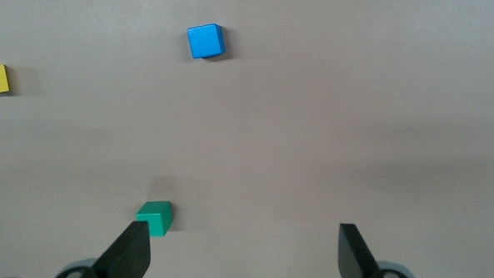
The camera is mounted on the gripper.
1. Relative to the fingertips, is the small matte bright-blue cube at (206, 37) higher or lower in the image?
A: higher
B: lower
A
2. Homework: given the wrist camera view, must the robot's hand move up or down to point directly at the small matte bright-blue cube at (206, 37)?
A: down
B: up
B
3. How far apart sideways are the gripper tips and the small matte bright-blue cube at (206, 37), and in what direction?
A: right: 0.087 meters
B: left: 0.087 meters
B
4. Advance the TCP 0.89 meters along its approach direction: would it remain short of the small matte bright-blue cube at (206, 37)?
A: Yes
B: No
B
